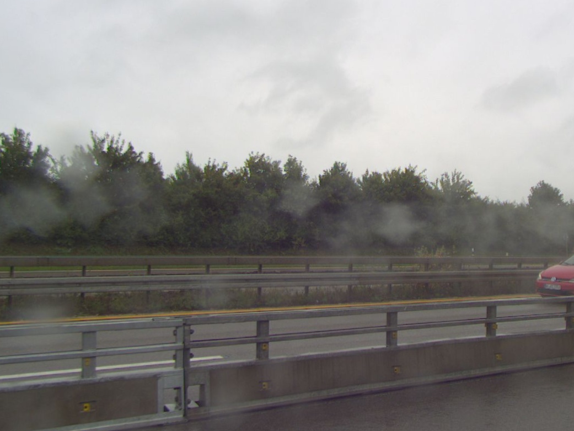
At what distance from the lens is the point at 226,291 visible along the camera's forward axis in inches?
528

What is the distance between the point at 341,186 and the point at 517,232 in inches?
800

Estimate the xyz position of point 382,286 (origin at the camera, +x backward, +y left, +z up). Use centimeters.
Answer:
(-1588, -287, -201)

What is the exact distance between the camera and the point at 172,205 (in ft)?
129

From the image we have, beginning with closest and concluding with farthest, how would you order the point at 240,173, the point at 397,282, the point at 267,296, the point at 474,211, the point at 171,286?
the point at 171,286 < the point at 267,296 < the point at 397,282 < the point at 240,173 < the point at 474,211

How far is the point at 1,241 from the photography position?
33.6 metres

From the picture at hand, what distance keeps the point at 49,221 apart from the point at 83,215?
2041 mm

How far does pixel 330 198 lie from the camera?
43.1m

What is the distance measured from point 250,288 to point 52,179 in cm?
2669

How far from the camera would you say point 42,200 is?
35416 mm

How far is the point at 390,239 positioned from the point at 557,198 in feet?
75.5

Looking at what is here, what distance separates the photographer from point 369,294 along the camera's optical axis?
1449 centimetres

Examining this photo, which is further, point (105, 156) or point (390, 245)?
point (390, 245)

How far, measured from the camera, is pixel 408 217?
158 feet

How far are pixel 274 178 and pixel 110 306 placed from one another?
3100 centimetres

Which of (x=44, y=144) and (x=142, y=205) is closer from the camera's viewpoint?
(x=44, y=144)

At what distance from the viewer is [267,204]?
4191 cm

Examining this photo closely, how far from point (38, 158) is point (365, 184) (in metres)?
24.8

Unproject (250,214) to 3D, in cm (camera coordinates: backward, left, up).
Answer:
(-4048, 267, 7)

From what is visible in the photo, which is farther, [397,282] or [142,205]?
[142,205]

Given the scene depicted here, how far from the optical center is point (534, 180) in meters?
57.4

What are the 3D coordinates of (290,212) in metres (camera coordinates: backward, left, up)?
(-42.39, -0.32, 0.21)

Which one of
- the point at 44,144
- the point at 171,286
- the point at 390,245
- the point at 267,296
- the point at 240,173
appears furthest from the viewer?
the point at 390,245
